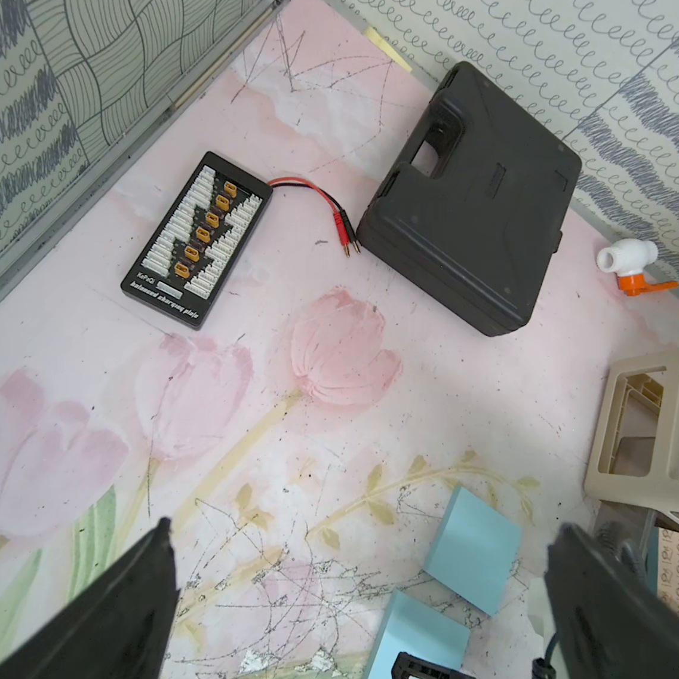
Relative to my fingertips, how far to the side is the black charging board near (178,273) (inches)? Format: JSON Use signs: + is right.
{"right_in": -6.1}
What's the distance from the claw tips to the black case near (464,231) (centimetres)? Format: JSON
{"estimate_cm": 33.3}
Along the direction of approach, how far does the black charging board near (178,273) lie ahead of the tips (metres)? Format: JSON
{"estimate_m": 0.256}
